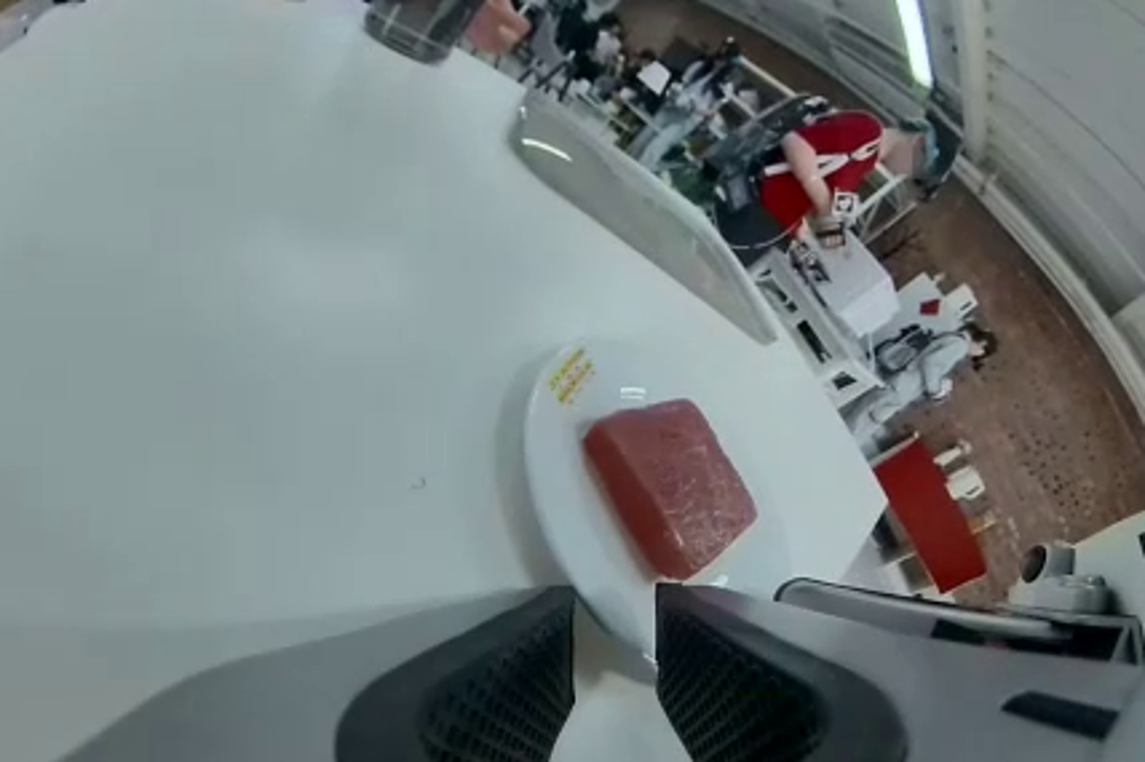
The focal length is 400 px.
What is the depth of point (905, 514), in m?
2.67
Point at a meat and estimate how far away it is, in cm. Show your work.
Position in the image: (672, 487)
Opposite edges: (625, 410), (714, 559)
Size in pixels = √((714 - 625)² + (559 - 410)²) = 174 px
Real size ≈ 6.3 cm
Depth = focal length × real size / size in pixels = 400 × 6.3 / 174 = 14.5 cm
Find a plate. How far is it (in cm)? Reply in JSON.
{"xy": [557, 463], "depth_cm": 13.1}
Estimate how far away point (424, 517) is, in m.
0.10
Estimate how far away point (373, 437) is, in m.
0.10
